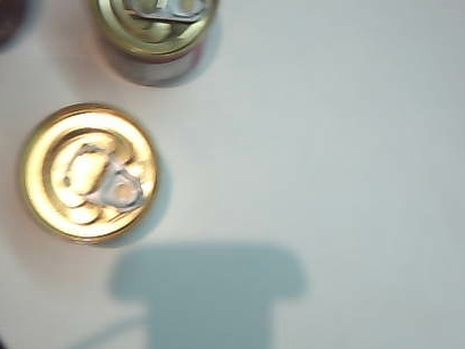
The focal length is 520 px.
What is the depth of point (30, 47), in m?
0.24
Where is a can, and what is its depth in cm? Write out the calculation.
Pixel: (152, 2)
Opposite edges: (93, 19), (213, 19)
Size in pixels = 213 − 93 = 120 px
Physical size ≈ 4.8 cm
Depth = focal length × physical size / size in pixels = 520 × 4.8 / 120 = 20.8 cm
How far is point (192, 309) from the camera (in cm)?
23.7
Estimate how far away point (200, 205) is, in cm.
24.0
